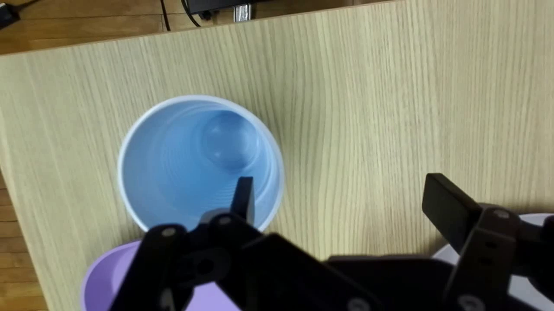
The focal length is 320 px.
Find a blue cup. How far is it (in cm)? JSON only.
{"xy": [199, 143], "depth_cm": 28.4}
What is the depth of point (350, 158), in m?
0.298
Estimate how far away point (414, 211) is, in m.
0.310
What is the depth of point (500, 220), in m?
0.114
